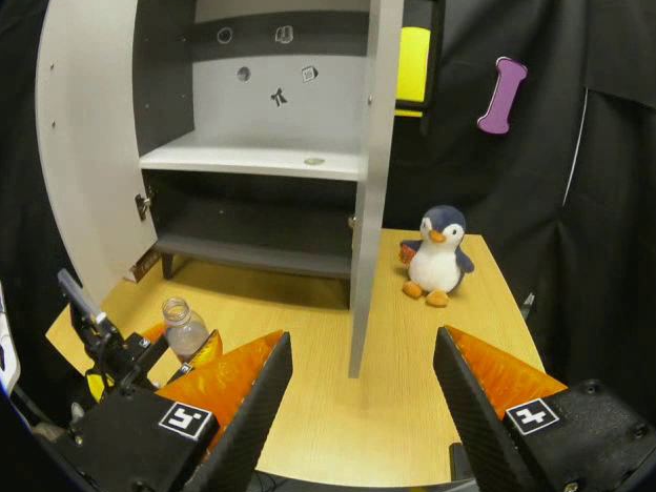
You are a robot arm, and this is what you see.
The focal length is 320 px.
The spot at pixel 333,266 is at a depth of fifty-four centimetres.
Given the spot at pixel 263,251 and the spot at pixel 496,438, the farther one from the lens is the spot at pixel 263,251.
Looking through the camera, the spot at pixel 302,363 is about fifty-two centimetres away.
Relative to the camera, the spot at pixel 294,449 sits at a depth of thirty-six centimetres.
The range from the camera to the spot at pixel 475,50 is seventy-two centimetres.
From the viewpoint of this photo, the spot at pixel 242,248 is fifty-nine centimetres away.
Measured point to point, the spot at pixel 496,438 and the spot at pixel 475,50 are one hundred eight centimetres apart.
